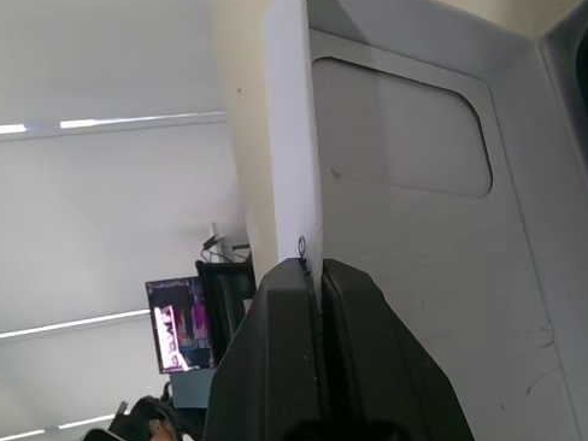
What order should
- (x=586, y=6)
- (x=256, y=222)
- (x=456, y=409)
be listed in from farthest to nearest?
(x=256, y=222), (x=586, y=6), (x=456, y=409)

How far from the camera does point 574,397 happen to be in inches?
4.76

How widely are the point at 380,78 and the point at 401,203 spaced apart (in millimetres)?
35

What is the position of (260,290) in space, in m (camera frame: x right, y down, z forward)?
(-0.006, 0.012, 0.079)

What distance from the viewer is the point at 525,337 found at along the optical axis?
120mm

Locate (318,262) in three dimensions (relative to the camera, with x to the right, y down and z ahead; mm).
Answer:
(4, 7, 85)

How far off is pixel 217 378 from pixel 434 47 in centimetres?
10.9

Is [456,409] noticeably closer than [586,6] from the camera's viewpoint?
Yes

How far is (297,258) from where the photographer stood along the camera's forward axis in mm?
92

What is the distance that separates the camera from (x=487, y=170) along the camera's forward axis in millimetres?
135

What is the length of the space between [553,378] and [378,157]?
7.1cm

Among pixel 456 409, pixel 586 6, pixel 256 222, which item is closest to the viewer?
pixel 456 409

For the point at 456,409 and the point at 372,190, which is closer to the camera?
the point at 456,409

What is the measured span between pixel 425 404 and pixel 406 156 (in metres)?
0.074

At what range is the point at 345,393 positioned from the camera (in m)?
0.063

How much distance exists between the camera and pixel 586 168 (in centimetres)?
12.6

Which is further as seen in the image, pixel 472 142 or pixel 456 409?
pixel 472 142

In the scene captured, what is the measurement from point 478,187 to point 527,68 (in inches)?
1.47

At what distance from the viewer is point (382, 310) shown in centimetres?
7.3

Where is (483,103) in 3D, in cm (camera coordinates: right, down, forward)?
(5.5, -3.4, 14.2)

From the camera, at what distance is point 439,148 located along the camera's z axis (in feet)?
0.424

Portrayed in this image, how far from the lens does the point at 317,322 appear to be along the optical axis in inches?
2.93
